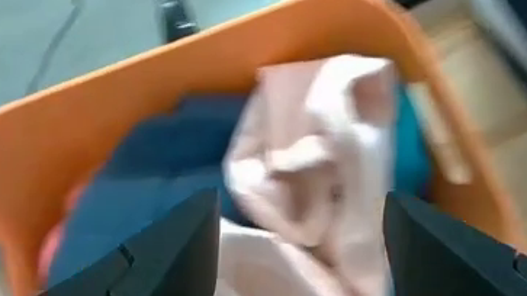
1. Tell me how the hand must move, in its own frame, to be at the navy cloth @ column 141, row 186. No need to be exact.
Left: 6 cm, down: 4 cm and forward: 10 cm.
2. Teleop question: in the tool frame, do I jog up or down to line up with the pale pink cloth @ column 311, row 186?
Down.
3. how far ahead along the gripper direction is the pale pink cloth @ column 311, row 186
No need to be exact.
7 cm.
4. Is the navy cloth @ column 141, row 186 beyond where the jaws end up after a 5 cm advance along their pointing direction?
Yes.
